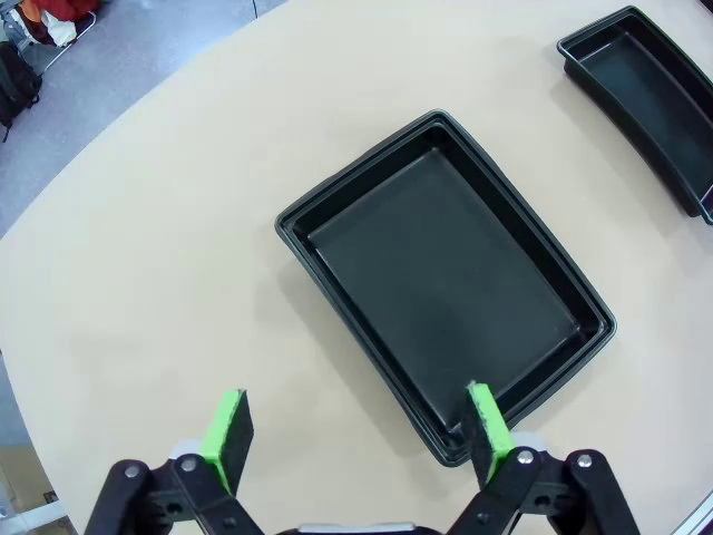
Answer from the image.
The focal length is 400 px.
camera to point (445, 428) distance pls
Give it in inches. 9.5
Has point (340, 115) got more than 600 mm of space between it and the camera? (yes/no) No.
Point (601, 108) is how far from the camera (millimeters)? 271
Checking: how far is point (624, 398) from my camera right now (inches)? 9.2
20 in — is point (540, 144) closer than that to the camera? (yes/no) Yes.
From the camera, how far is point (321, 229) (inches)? 10.9
